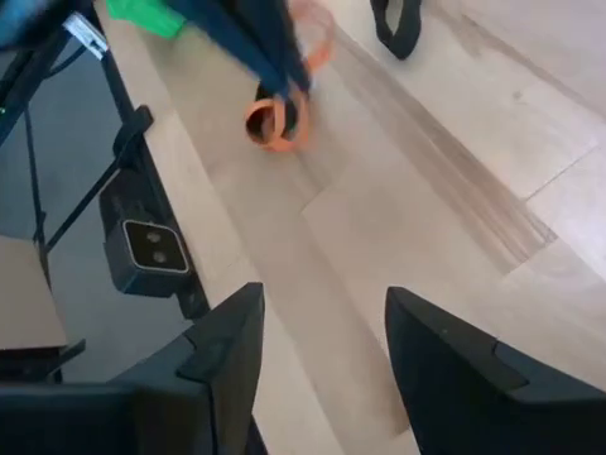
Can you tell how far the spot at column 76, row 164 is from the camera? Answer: 231.0 centimetres
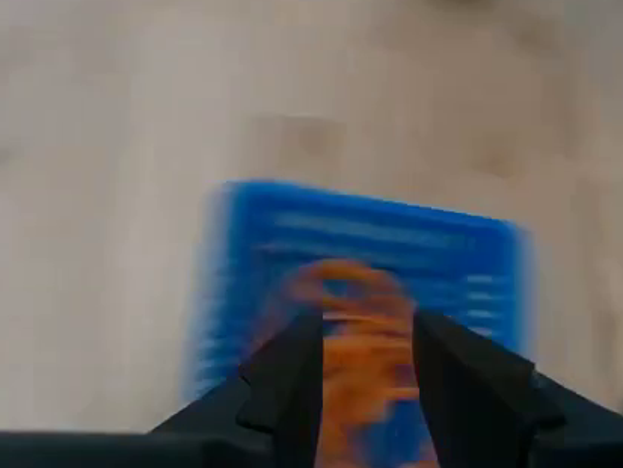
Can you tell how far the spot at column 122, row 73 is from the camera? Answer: 23.4 centimetres
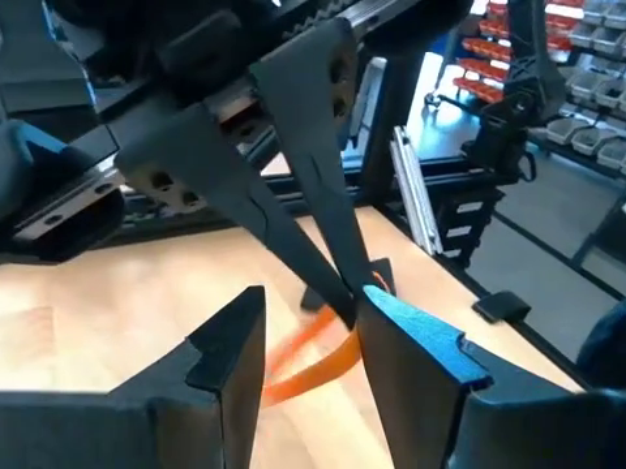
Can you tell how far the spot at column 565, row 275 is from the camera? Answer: 200.9 centimetres
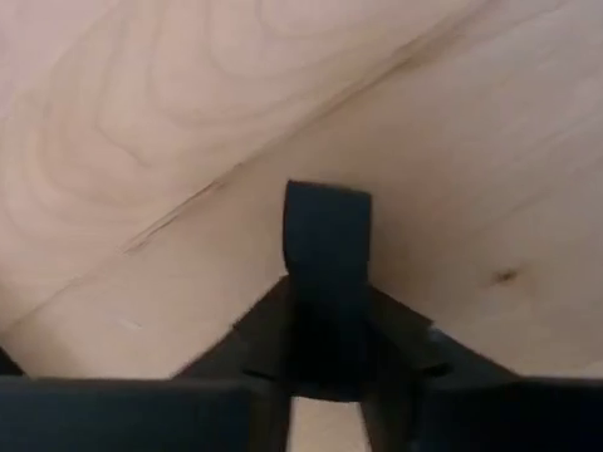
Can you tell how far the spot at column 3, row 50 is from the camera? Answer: 10.5 centimetres
